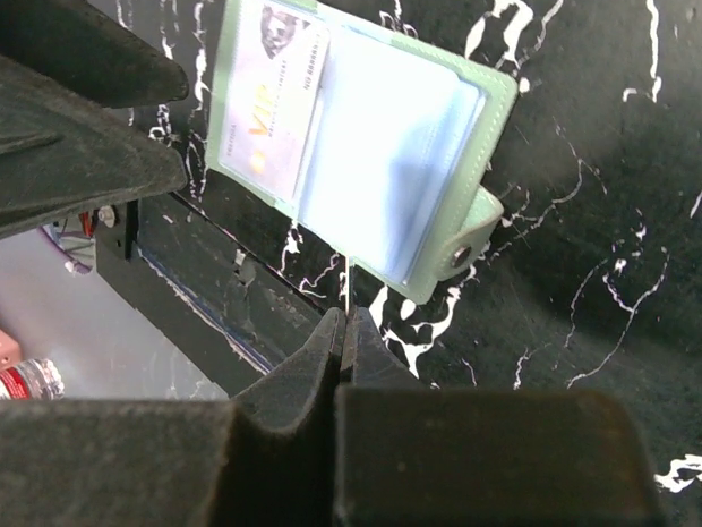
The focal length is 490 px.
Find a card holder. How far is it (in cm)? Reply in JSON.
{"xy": [386, 133], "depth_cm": 20.7}
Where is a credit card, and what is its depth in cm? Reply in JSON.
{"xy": [282, 36], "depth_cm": 23.0}
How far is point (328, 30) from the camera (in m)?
0.215
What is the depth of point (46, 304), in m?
0.540
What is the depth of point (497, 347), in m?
0.212
